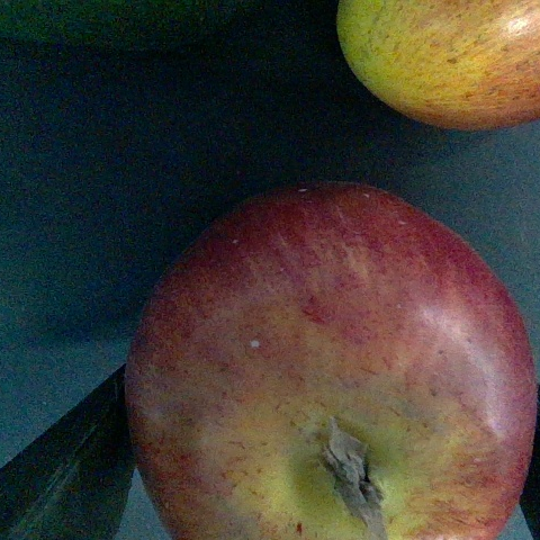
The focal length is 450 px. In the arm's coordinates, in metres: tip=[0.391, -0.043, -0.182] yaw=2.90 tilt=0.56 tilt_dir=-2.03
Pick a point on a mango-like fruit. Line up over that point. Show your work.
Mango-like fruit: at (495, 57)
Going straight down, the gripper lands at: (316, 376)
Gap right in the image ≈ 0.025 m
Gap up in the image ≈ 0.061 m
Image right, in the arm's axes = (cos(yaw), sin(yaw)) = (cos(2.90), sin(2.90)) = (-0.971, 0.239)
Image up, in the arm's axes = (-sin(yaw), cos(yaw)) = (-0.239, -0.971)
Move = gap right * image right + gap up * image up = 0.025 * (-0.971, 0.239) + 0.061 * (-0.239, -0.971) = (-0.039, -0.053) m
Target = tip + move = (0.391, -0.043) + (-0.039, -0.053) = (0.352, -0.096) m
Length of the move = sqrt((-0.039)^2 + (-0.053)^2) = 0.066 m
Already lined up (within 0.02 m)? 0.066 >= 0.02, so no
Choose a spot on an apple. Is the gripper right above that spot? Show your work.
Apple: at (332, 339)
Going straight down, the gripper lands at: (316, 376)
Gap right in the image ≈ -0.007 m, after correcting for the viewing angle (in raw pixels, the point is right of the landing spot)
Gap up in the image ≈ 0.013 m
Image right, in the arm's axes = (cos(yaw), sin(yaw)) = (cos(2.90), sin(2.90)) = (-0.971, 0.239)
Image up, in the arm's axes = (-sin(yaw), cos(yaw)) = (-0.239, -0.971)
Move = gap right * image right + gap up * image up = -0.007 * (-0.971, 0.239) + 0.013 * (-0.239, -0.971) = (0.004, -0.014) m
Target = tip + move = (0.391, -0.043) + (0.004, -0.014) = (0.395, -0.057) m
Length of the move = sqrt(0.004^2 + (-0.014)^2) = 0.015 m
Lined up (within 0.02 m)? 0.015 < 0.02, so yes
